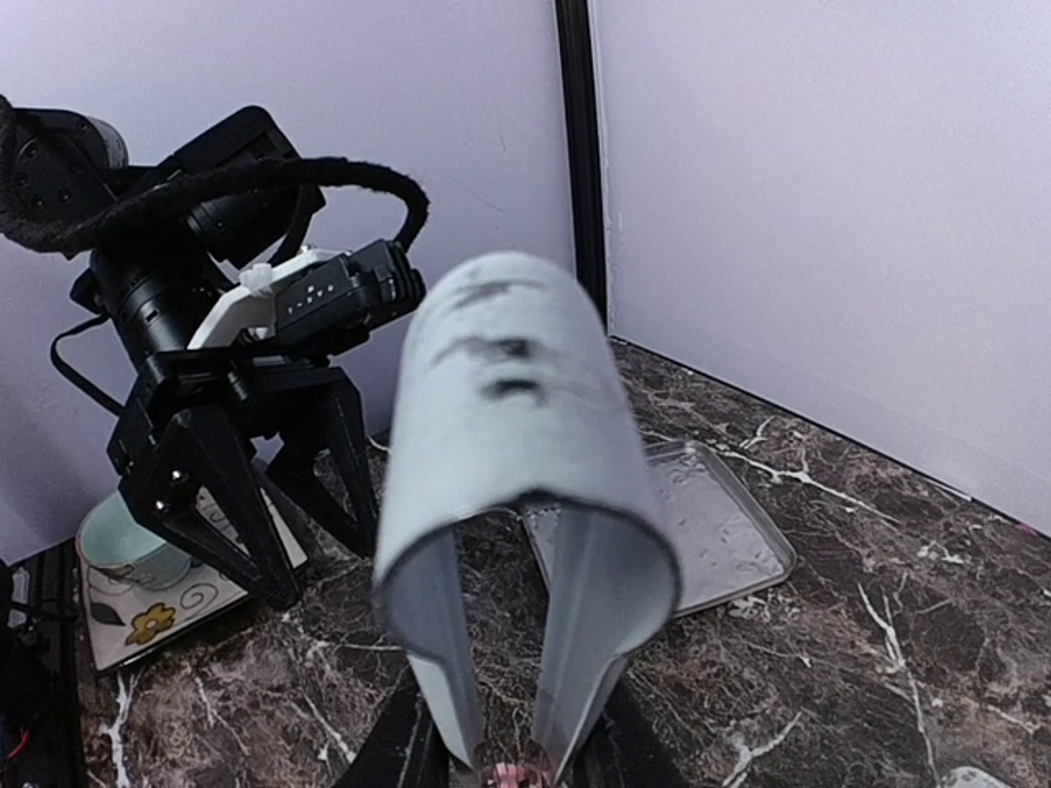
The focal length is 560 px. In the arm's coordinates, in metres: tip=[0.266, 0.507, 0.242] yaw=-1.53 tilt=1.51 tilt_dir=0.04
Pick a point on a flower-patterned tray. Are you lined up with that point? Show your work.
Flower-patterned tray: pixel (133, 619)
Spot straight below the gripper: below the picture
Gap right in the picture ≈ -0.327 m
Gap up in the picture ≈ 0.173 m
Picture right, in the arm's axes = (cos(yaw), sin(yaw)) = (cos(-1.53), sin(-1.53)) = (0.041, -0.999)
Picture up, in the arm's axes = (-sin(yaw), cos(yaw)) = (0.999, 0.041)
Move = gap right * picture right + gap up * picture up = -0.327 * (0.041, -0.999) + 0.173 * (0.999, 0.041) = (0.159, 0.334) m
Target = tip + move = (0.266, 0.507) + (0.159, 0.334) = (0.425, 0.841) m
Length of the move = sqrt(0.159^2 + 0.334^2) = 0.370 m
Lined up (within 0.02 m)? 0.370 >= 0.02, so no
